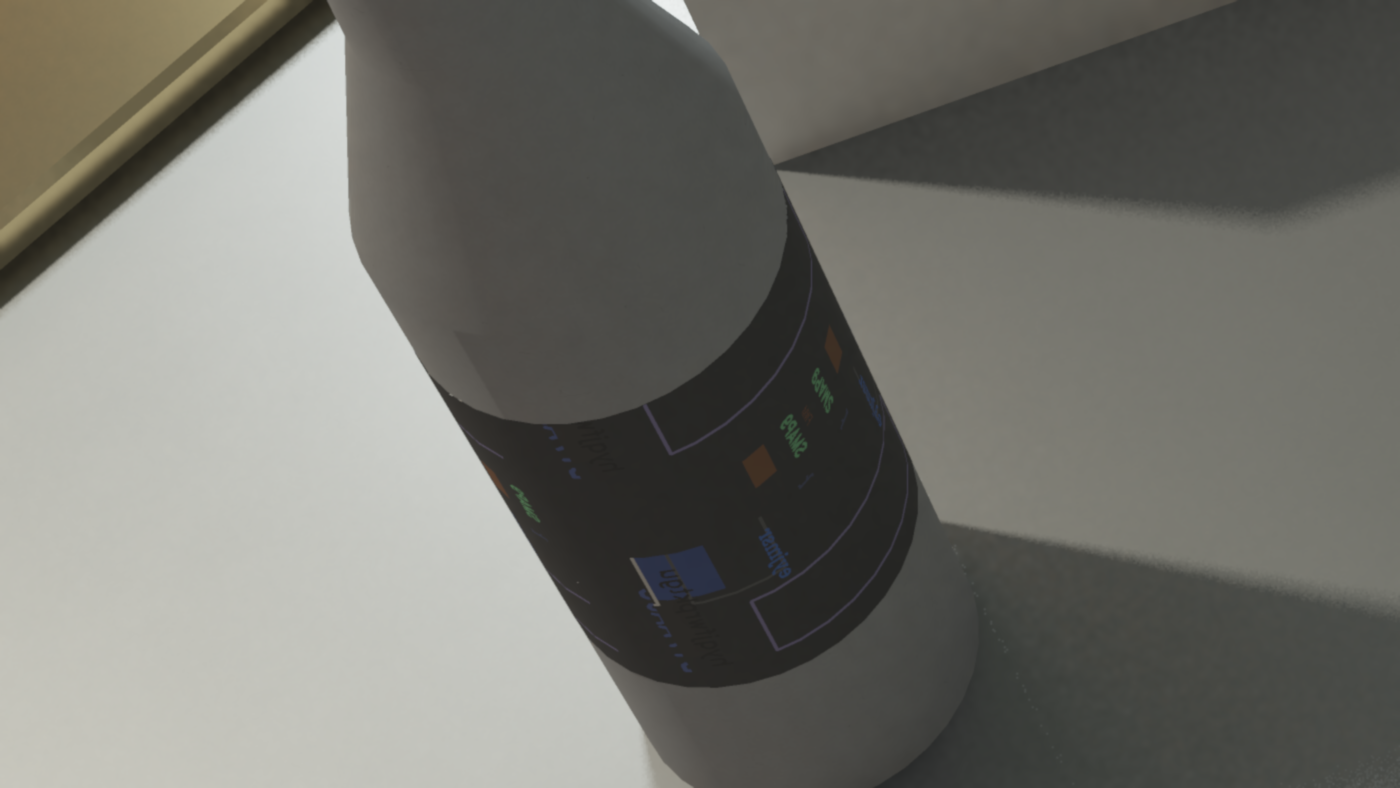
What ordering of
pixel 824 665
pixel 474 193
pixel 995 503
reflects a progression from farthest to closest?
pixel 995 503, pixel 824 665, pixel 474 193

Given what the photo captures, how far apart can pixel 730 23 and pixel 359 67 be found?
18.0 cm

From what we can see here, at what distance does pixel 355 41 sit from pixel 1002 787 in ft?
0.622

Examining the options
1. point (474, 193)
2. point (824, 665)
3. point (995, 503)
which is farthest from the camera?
point (995, 503)

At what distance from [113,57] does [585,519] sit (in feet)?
0.766

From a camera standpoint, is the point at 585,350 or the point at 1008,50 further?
the point at 1008,50

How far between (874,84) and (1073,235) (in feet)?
0.156

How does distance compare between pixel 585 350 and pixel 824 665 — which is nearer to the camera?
pixel 585 350

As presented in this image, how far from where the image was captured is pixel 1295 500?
0.753m

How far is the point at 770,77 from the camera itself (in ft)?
2.654

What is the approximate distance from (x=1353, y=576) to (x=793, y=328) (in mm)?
123

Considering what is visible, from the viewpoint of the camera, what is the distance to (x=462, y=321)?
2.108 ft

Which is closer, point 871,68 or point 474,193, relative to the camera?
point 474,193

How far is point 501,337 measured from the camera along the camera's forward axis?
2.107ft

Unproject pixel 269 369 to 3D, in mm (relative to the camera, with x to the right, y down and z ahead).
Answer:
(-79, -4, 836)

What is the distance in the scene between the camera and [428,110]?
62.1 cm

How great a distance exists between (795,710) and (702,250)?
0.354 feet

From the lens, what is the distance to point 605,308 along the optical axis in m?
0.638

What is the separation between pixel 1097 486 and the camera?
0.766 m

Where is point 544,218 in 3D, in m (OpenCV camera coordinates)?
(-0.022, -0.024, 0.629)

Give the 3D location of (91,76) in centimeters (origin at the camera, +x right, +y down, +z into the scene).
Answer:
(-11.7, -6.1, 87.5)

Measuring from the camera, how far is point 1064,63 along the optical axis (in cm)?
82.1

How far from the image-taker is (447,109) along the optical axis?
620 mm
